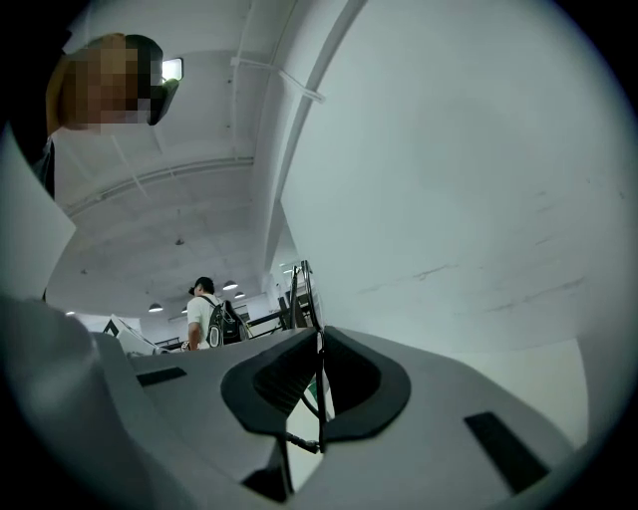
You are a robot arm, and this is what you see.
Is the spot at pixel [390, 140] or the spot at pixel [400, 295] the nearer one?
spot at pixel [390, 140]
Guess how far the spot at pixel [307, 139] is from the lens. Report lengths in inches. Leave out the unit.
33.0
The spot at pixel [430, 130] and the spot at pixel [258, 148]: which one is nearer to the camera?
spot at pixel [430, 130]
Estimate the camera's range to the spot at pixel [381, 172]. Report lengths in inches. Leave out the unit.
18.9
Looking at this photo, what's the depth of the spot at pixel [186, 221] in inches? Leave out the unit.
118.3
